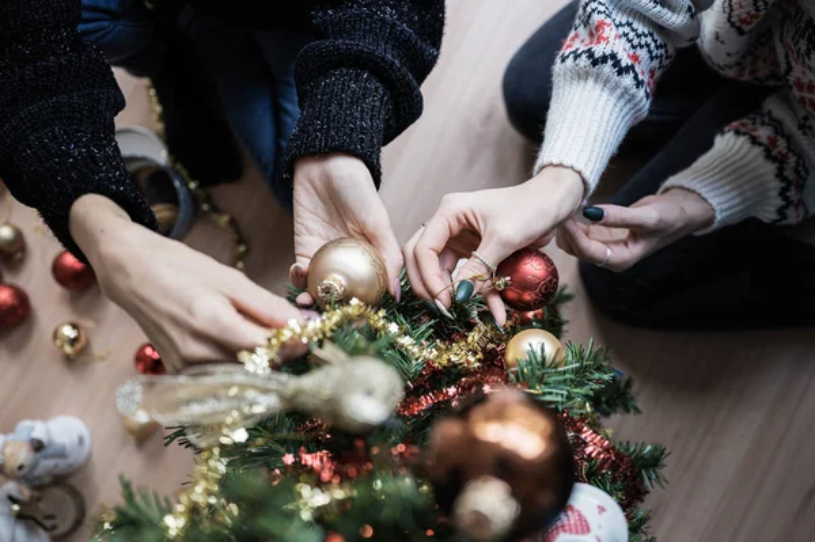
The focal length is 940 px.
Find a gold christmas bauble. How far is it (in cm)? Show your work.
Position in the image: (347, 273)
Endpoints: (309, 273), (386, 272)
Size in the image = sqrt((386 - 309)^2 + (273 - 272)^2) = 77 px
Actual size: about 6.0 cm
Distance from the camera = focal length * actual size / size in the image = 940 * 6.0 / 77 = 73.2 cm
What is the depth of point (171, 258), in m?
0.741
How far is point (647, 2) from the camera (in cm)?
87.9
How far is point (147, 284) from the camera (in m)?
0.735
